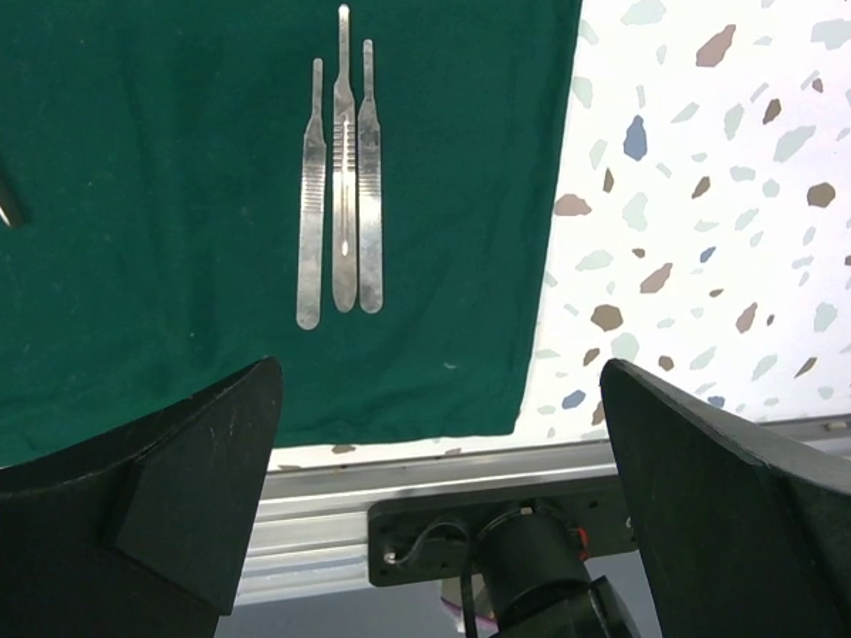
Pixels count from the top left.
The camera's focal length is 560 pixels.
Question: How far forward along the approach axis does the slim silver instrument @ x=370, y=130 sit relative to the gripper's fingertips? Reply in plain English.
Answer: Roughly 13.1 cm.

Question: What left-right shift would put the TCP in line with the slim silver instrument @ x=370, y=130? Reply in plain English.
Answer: From here, 3.2 cm left.

